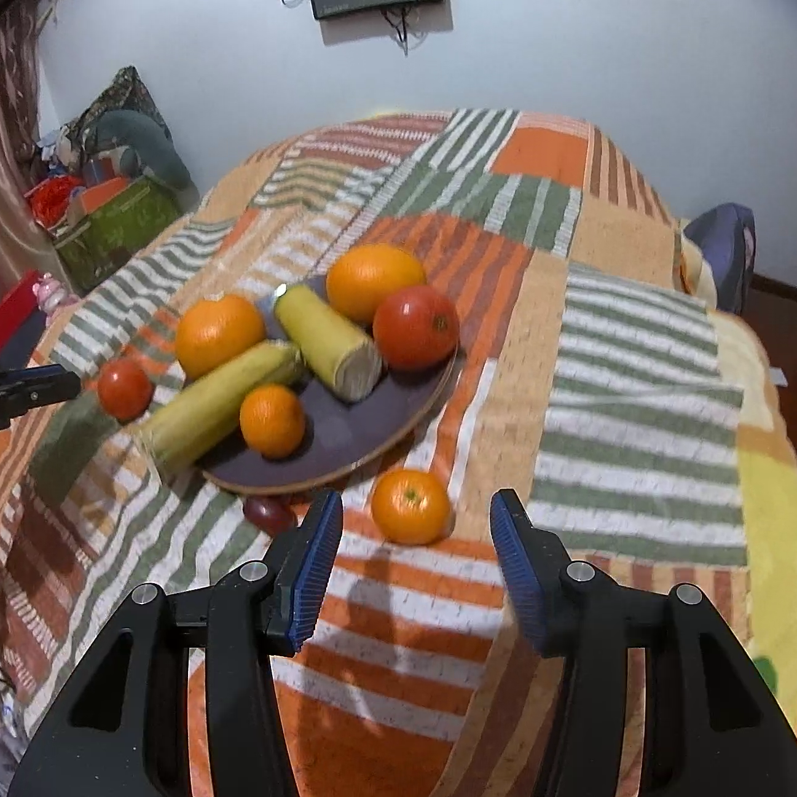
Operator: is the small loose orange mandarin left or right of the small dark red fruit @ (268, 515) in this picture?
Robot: Right
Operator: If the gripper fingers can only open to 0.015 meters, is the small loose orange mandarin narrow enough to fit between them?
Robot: No
